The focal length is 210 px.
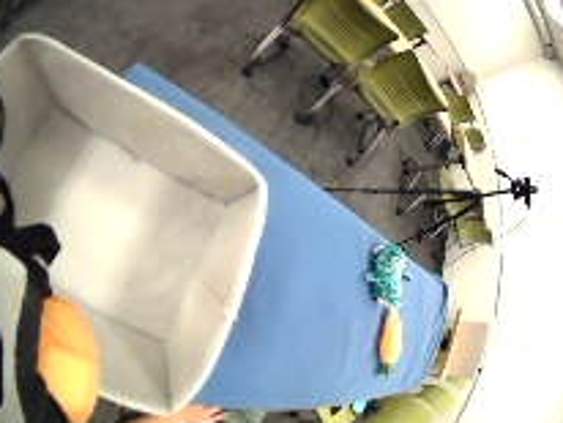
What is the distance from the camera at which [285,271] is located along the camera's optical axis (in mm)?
329

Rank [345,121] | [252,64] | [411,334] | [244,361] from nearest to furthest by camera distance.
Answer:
[244,361] → [411,334] → [252,64] → [345,121]

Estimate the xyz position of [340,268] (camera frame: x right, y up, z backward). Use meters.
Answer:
(0.119, -0.114, -0.397)

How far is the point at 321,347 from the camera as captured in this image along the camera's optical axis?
0.357 metres

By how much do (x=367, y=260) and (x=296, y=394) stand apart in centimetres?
32.8

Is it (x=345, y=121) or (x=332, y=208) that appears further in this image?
(x=345, y=121)

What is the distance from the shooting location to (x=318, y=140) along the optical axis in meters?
1.335

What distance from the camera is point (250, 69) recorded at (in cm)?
108.6

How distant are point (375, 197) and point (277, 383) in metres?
1.590

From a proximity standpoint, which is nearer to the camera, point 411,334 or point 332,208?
point 332,208

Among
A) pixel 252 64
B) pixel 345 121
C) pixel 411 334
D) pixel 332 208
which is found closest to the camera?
pixel 332 208

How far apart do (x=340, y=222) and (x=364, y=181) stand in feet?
4.189

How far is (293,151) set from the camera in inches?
48.10

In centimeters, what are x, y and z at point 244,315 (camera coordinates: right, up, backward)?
(-5.5, -15.5, -28.3)

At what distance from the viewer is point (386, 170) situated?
1.716 meters

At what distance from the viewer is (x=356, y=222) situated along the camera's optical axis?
43.6 cm

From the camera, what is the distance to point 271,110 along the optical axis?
1.173 meters

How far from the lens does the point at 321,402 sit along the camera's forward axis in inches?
13.67

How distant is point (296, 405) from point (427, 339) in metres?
0.634

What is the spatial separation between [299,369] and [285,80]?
151.8cm

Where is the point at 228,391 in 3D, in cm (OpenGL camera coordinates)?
(-8.4, -29.0, -25.2)

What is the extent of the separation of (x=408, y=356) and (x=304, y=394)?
0.464 metres

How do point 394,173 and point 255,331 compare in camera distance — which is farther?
point 394,173
